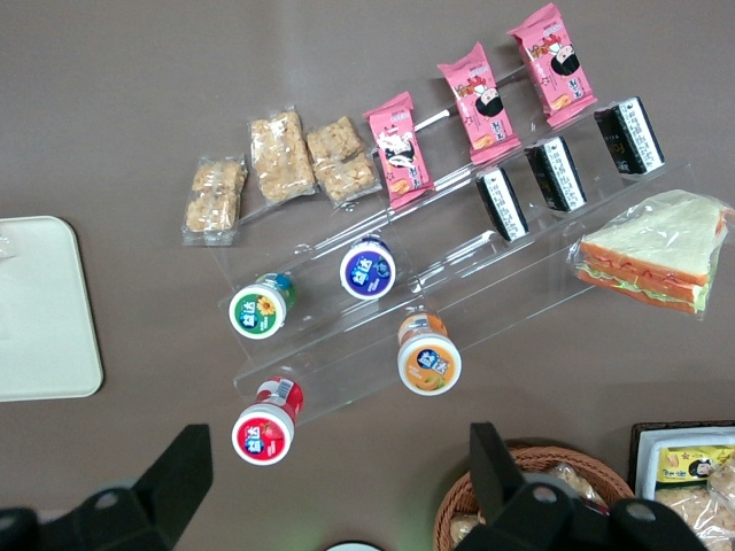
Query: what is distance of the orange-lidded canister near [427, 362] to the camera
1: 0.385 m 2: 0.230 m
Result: 1
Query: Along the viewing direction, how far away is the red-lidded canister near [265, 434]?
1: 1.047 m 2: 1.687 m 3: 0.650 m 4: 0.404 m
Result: 4
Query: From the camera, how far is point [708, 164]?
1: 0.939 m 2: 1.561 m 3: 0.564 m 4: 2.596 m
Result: 3
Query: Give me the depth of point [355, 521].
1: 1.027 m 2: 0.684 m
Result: 2
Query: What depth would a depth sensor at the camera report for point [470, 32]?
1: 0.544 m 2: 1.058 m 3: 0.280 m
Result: 1
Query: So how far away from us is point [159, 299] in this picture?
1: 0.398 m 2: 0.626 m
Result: 2
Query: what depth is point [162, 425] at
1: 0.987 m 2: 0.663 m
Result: 2
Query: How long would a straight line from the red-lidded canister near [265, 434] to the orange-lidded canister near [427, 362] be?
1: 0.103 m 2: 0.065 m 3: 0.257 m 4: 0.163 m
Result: 4
